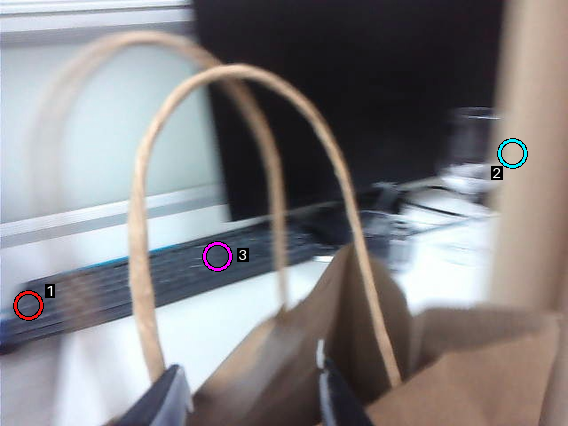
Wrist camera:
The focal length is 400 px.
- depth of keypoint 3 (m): 0.64
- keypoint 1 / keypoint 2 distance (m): 0.61
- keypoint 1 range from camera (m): 0.55
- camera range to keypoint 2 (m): 0.20
